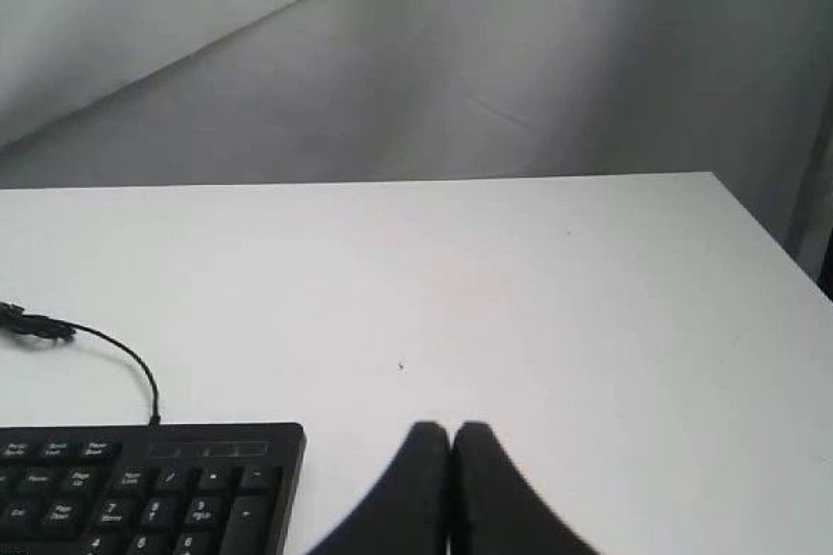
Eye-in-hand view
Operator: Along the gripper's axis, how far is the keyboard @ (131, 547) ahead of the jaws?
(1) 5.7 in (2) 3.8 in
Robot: 1
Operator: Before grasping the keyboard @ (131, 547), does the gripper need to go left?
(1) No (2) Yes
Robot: 2
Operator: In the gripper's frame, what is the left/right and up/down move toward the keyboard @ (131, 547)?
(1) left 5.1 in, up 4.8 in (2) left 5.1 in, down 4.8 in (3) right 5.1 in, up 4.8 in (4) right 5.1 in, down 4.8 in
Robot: 2
